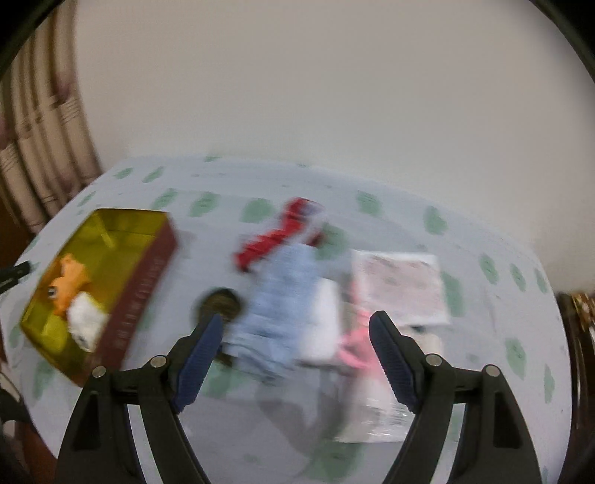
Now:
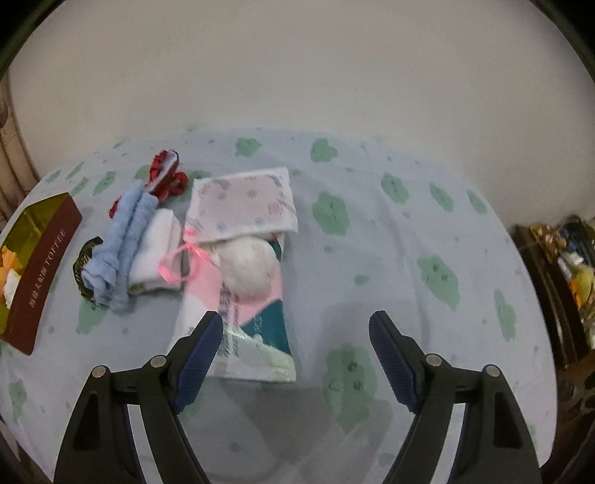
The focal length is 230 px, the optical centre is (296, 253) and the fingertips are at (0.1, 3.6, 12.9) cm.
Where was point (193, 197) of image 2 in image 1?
[356, 271]
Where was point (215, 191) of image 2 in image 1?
[383, 272]
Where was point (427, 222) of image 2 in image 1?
[510, 304]
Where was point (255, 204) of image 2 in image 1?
[423, 295]
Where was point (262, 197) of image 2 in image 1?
[428, 290]
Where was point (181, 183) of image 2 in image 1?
[316, 238]
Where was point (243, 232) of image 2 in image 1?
[419, 323]
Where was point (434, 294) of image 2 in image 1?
[512, 369]
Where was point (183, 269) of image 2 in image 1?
[357, 351]
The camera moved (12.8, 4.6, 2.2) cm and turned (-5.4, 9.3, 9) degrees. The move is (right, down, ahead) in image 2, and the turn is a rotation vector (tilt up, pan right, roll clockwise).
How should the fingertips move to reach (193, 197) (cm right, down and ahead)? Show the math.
Same point in image 1: (356, 271)
Lens distortion: too large to triangulate
Depth by eye ≈ 20.6 cm
Right of the camera ≈ -10.2 cm
Down from the camera ≈ -5.5 cm
From the fingertips = (right, down, depth) - fingertips = (-10.2, -5.5, 20.6) - (0.1, 3.6, 12.9) = (-10.3, -9.1, 7.7) cm
If I closed now, would that point be between the fingertips? no
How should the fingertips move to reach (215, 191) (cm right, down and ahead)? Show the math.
Same point in image 1: (383, 272)
Lens distortion: too large to triangulate
Depth by eye ≈ 20.5 cm
Right of the camera ≈ -7.8 cm
Down from the camera ≈ -5.9 cm
From the fingertips = (right, down, depth) - fingertips = (-7.8, -5.9, 20.5) - (0.1, 3.6, 12.9) = (-7.9, -9.5, 7.6) cm
If I closed now, would that point be between the fingertips? no
